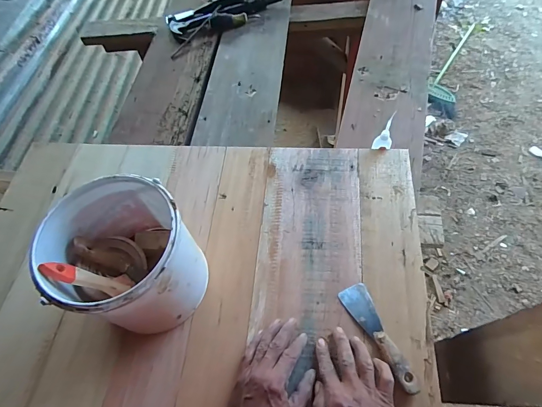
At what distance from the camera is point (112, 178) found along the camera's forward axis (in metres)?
0.47

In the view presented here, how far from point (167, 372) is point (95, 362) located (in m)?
0.12

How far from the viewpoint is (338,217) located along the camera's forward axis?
623mm

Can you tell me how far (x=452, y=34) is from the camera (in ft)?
7.17

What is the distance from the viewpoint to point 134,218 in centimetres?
56.8

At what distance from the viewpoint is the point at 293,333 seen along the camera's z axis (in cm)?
52.9

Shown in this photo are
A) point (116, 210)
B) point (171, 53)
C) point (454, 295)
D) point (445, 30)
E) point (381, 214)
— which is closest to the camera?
point (116, 210)

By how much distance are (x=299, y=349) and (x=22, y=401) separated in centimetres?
42.7

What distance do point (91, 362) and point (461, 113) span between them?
6.492 ft

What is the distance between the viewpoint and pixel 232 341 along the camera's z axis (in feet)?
1.74

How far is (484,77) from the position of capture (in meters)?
1.96

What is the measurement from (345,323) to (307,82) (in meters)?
1.58

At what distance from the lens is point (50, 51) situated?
206.6 centimetres

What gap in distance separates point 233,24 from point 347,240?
0.74 meters

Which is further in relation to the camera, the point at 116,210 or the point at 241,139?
the point at 241,139

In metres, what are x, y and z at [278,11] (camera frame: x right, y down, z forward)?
(0.022, -0.574, 1.019)

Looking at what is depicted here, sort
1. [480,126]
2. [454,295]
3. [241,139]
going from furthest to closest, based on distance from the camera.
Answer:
[480,126] → [454,295] → [241,139]

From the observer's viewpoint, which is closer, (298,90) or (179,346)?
(179,346)

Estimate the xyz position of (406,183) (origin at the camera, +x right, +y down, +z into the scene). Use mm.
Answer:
(255, -38, 645)

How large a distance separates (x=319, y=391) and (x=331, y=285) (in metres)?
0.16

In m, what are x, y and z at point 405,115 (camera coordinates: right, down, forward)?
(0.301, -0.198, 0.766)

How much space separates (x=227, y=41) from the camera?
959 millimetres
